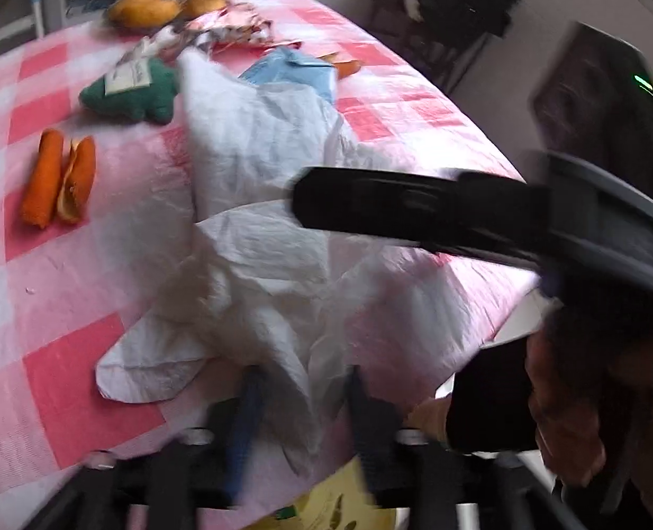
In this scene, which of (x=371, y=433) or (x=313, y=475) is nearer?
(x=371, y=433)

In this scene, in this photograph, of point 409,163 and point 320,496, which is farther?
point 320,496

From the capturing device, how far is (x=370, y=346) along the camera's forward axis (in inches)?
6.07

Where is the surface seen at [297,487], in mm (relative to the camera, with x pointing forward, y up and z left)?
(112, -92, 10)

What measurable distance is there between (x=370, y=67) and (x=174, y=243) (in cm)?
28.7

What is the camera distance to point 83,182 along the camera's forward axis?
13.2 cm

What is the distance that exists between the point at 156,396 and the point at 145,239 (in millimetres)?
76

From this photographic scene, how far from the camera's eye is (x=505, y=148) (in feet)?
3.754

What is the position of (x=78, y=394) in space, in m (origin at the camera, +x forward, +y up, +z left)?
(0.098, -0.052, 0.103)

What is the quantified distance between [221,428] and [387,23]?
1.623m

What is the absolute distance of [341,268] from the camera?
16.4 centimetres

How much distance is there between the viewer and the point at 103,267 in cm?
12.8

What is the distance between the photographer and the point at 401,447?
0.074m

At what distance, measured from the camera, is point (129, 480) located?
0.058 metres

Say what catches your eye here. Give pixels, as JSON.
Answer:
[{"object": "pink-and-white checked cloth", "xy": [10, 277]}]

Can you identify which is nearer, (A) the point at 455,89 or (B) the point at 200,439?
(B) the point at 200,439

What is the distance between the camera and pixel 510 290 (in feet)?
0.687

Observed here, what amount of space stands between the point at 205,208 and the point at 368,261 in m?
0.090
